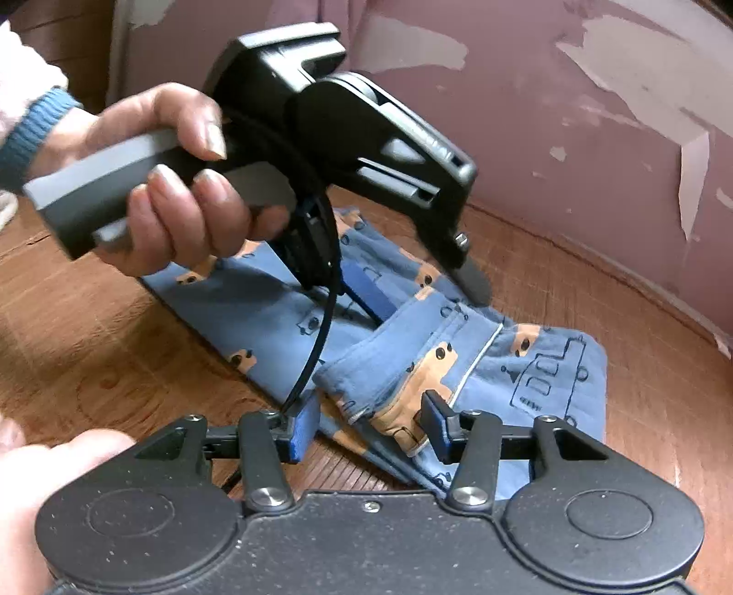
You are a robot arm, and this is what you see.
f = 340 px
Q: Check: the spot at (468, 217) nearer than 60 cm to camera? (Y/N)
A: Y.
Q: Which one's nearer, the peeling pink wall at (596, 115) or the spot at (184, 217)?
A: The spot at (184, 217).
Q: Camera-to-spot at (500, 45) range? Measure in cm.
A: 40.3 cm.
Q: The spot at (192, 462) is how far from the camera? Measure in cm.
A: 6.2 cm.
